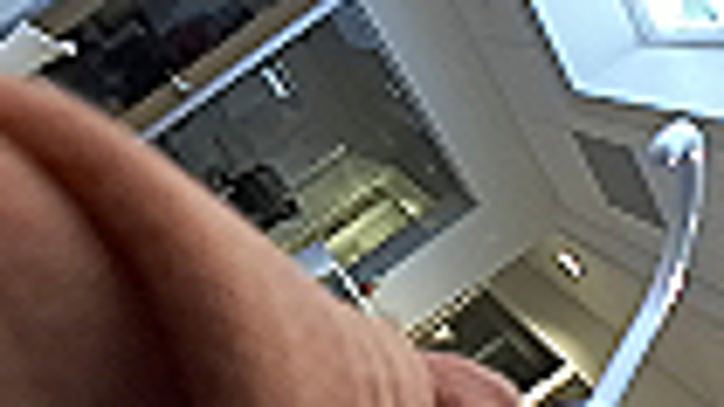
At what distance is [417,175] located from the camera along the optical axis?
14.379 ft

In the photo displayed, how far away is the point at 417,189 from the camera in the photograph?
4.38m

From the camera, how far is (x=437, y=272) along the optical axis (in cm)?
421.4

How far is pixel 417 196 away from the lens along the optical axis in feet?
14.39

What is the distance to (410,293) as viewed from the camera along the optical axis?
13.772 ft

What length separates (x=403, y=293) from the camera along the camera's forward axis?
418.6cm
